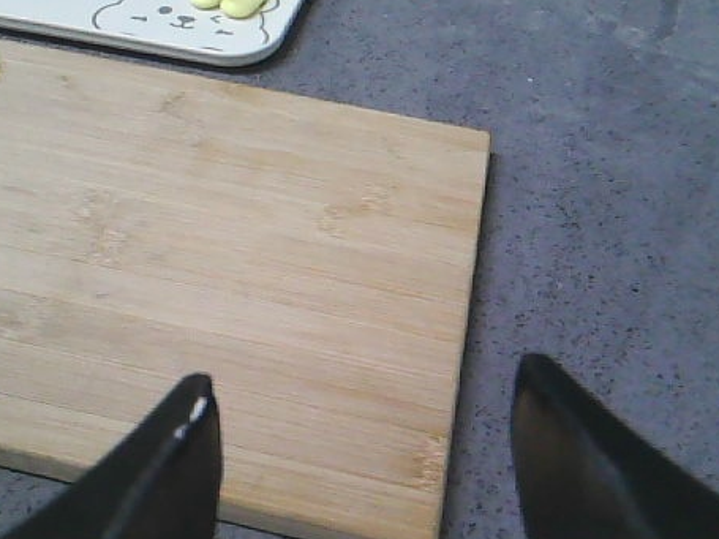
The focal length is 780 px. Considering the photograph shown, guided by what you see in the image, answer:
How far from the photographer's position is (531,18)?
55.8cm

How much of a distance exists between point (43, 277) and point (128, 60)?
196 millimetres

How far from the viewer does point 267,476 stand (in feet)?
0.90

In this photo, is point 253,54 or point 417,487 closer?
point 417,487

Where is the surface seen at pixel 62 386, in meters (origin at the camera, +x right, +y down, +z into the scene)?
(-0.109, 0.043, 0.291)

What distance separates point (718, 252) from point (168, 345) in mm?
274

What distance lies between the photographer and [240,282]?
1.091ft

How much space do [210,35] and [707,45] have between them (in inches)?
13.78

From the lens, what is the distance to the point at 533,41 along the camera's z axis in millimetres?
534

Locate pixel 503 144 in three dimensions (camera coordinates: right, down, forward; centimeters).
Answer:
(8.3, -7.2, 44.5)

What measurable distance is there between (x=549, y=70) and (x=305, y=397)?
1.029 feet

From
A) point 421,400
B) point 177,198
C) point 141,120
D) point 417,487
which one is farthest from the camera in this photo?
point 141,120

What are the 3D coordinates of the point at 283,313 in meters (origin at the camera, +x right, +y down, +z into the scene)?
(-0.031, 0.018, 0.323)

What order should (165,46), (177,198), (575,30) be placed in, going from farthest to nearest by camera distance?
(575,30), (165,46), (177,198)

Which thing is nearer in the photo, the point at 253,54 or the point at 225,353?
the point at 225,353

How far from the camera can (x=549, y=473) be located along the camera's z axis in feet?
0.32

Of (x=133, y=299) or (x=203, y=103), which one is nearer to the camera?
(x=133, y=299)

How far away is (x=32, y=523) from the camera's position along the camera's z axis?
7.8 cm

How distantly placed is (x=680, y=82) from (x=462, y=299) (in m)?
0.28

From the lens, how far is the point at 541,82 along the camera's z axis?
1.628 ft

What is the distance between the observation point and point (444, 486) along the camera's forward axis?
0.916 ft

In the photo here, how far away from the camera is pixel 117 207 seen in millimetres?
358

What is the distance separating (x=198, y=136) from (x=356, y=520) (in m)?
0.22
